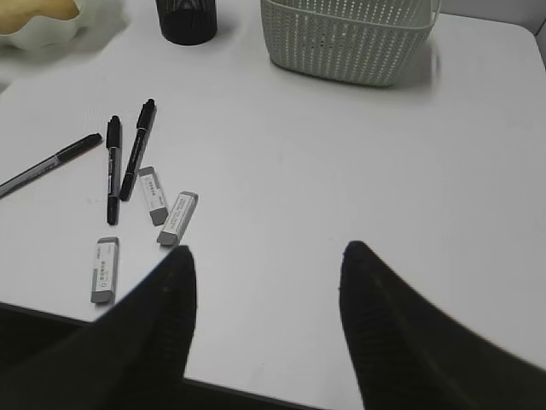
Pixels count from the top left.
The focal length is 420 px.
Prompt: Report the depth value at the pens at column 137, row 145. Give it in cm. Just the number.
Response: 42

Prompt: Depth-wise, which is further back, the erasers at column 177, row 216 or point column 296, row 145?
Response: point column 296, row 145

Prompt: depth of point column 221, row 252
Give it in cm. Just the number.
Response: 36

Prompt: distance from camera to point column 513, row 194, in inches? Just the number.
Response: 16

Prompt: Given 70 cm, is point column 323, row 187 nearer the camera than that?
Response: Yep

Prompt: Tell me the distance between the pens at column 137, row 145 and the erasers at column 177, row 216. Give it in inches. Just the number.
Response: 4

